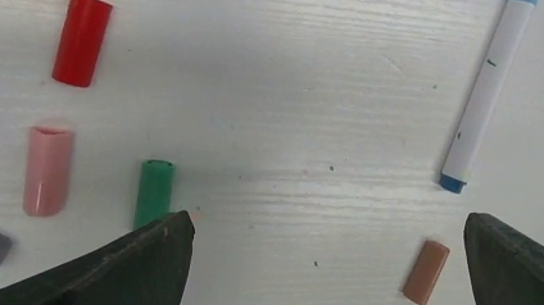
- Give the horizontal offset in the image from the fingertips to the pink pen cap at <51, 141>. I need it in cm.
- 10 centimeters to the left
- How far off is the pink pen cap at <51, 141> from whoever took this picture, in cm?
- about 17 centimeters
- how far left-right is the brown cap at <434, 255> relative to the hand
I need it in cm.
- 5 centimeters to the right
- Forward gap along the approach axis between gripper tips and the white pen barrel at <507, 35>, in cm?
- about 11 centimeters
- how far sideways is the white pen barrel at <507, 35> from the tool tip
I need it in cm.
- 8 centimeters to the right
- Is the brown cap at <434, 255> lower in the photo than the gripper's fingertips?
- yes
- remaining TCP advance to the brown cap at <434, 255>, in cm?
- about 4 centimeters
